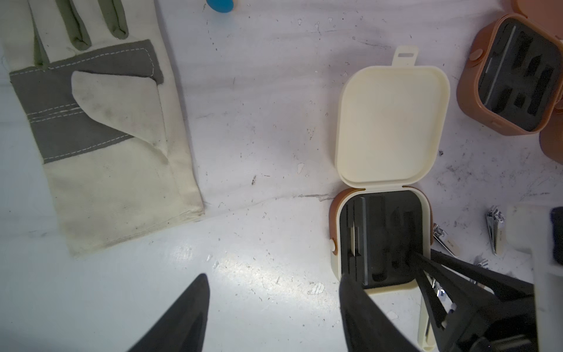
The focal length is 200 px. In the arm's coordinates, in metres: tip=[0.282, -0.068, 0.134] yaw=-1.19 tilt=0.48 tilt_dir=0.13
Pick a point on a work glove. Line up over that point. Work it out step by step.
Work glove: pixel (100, 136)
Going straight down, the gripper lands at: (263, 223)
Gap right in the picture ≈ -0.155 m
Gap up in the picture ≈ 0.084 m
Picture right, in the arm's axes = (cos(yaw), sin(yaw)) = (cos(-1.19), sin(-1.19)) = (0.372, -0.928)
Picture up, in the arm's axes = (-sin(yaw), cos(yaw)) = (0.928, 0.372)
Move = gap right · picture right + gap up · picture up = -0.155 · (0.372, -0.928) + 0.084 · (0.928, 0.372) = (0.020, 0.175) m
Goal = tip + move = (0.282, -0.068) + (0.020, 0.175) = (0.302, 0.107) m
Length of the move = √(0.020² + 0.175²) = 0.176 m
Lined up to begin with (within 0.02 m)? 0.176 ≥ 0.02, so no
